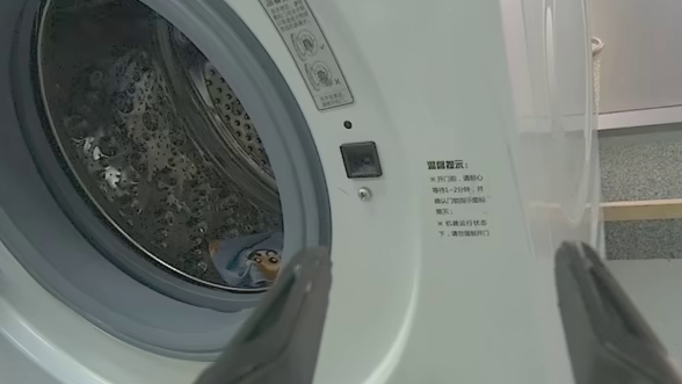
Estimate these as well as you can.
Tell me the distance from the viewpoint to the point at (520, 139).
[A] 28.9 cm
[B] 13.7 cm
[A]
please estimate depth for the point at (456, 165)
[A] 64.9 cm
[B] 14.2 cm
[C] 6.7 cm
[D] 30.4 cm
[D]
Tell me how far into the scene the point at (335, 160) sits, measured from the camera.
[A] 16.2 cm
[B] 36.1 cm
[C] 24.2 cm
[B]
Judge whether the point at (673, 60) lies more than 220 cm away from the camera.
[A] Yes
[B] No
[B]
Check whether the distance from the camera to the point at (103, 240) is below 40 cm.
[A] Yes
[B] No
[B]
